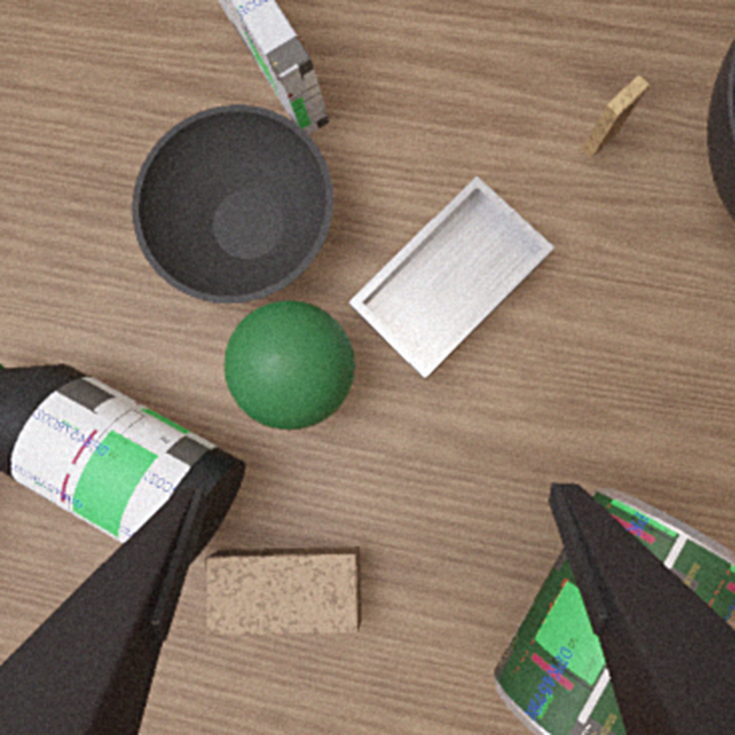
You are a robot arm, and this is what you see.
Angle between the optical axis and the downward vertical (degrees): 8
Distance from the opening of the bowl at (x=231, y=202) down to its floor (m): 0.033
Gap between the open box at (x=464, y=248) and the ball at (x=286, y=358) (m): 0.014
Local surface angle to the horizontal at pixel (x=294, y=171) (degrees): 44
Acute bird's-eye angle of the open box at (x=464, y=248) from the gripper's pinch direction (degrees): 44
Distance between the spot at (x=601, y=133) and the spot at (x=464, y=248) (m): 0.091
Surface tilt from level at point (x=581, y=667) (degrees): 28
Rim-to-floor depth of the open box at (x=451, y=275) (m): 0.017
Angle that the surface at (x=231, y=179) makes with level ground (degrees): 36
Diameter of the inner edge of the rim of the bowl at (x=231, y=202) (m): 0.101
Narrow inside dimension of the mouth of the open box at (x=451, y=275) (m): 0.048
